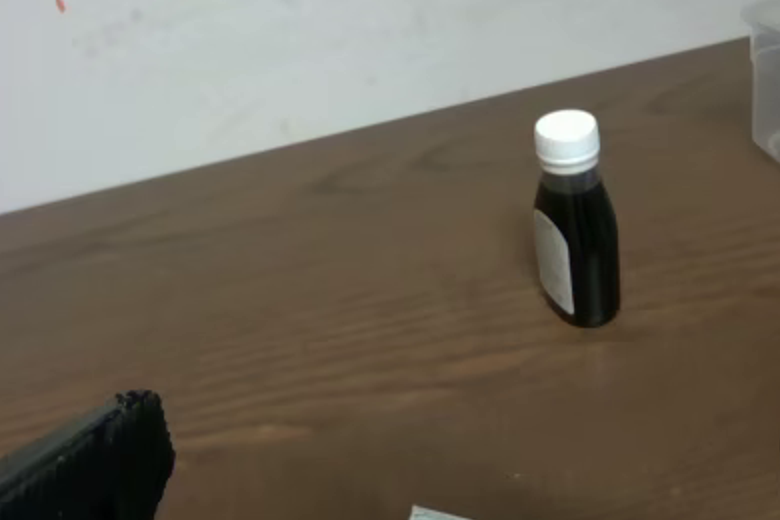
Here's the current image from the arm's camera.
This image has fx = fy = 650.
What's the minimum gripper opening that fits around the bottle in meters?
0.039

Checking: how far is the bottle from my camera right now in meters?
0.319

